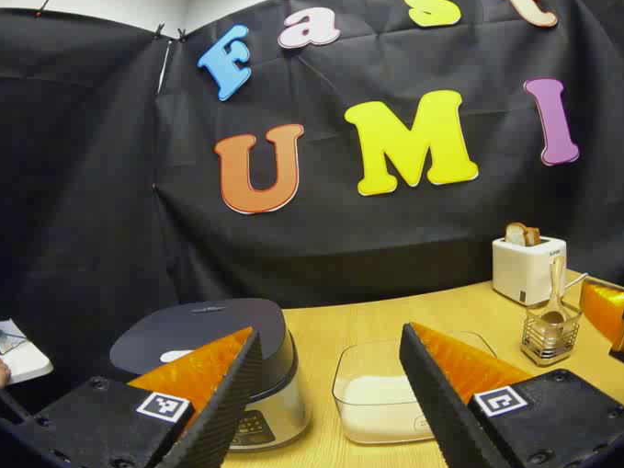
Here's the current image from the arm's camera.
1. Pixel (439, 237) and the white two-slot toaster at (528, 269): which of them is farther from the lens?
Pixel (439, 237) is deeper.
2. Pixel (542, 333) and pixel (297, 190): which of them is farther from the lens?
Pixel (297, 190) is deeper.
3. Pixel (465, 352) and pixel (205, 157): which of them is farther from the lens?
Pixel (205, 157) is deeper.
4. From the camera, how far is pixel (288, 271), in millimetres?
Around 841 mm.
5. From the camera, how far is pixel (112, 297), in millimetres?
Around 794 mm.
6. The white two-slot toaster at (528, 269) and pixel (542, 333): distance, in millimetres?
Just about 219 mm.
